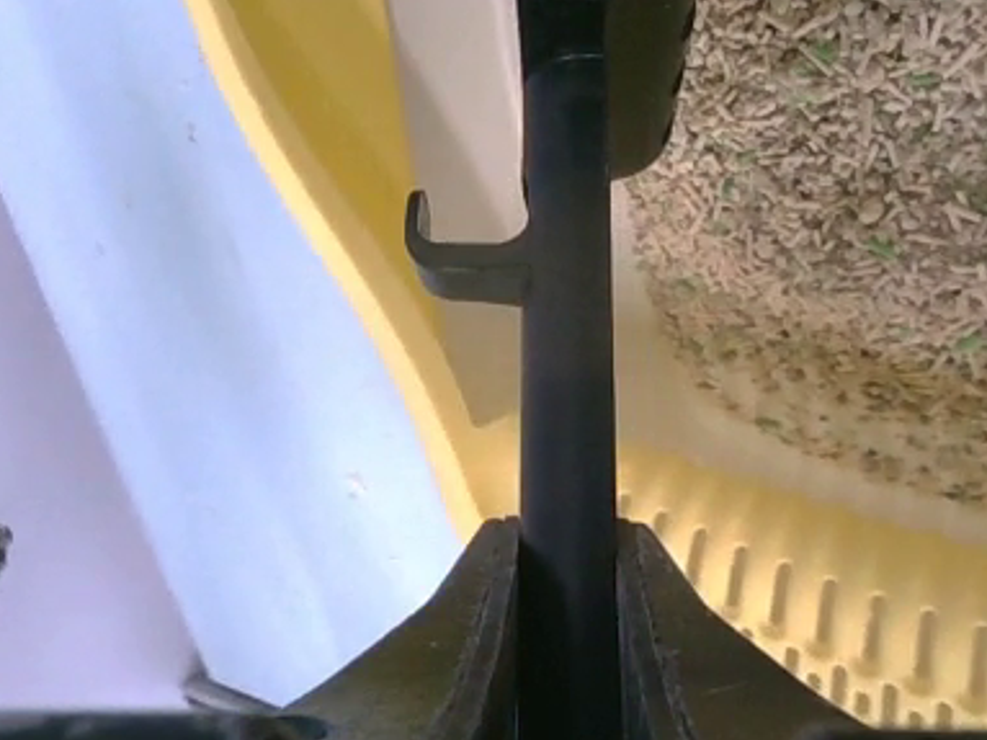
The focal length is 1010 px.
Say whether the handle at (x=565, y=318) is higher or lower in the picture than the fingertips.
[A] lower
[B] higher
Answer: [B]
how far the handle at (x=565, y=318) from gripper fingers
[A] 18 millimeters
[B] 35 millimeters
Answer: [B]
